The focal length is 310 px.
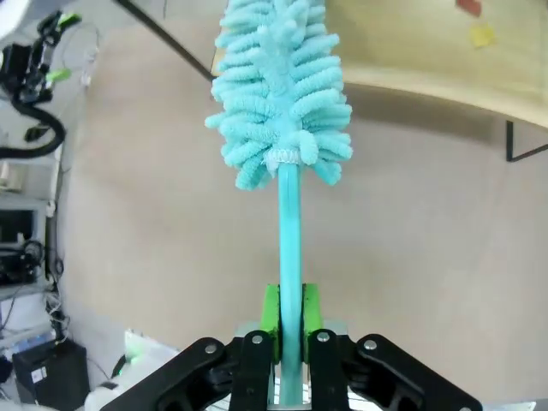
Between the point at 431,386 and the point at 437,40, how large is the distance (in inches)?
11.34

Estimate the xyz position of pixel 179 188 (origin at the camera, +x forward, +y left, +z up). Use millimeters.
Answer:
(519, 150, 44)

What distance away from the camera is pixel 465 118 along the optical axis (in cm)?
35.8

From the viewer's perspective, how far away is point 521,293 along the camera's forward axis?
12.82 inches

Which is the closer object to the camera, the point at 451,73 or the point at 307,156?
the point at 307,156

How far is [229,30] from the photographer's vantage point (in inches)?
5.26

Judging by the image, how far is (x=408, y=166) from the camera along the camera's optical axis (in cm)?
38.9

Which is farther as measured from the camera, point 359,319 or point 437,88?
point 359,319

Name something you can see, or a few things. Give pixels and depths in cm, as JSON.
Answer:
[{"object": "teal duster", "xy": [282, 94], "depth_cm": 12.9}]

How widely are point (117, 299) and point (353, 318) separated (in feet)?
1.520

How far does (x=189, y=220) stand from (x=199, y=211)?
0.024 metres

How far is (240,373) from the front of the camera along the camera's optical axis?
0.284 ft

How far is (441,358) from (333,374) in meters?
0.400

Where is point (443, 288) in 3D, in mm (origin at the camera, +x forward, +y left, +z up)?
(371, -241, -101)

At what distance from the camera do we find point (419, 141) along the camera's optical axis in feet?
1.256

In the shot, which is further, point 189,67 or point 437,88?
point 189,67

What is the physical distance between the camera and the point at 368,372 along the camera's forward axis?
9.2 centimetres

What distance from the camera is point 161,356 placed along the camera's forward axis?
54.4 cm
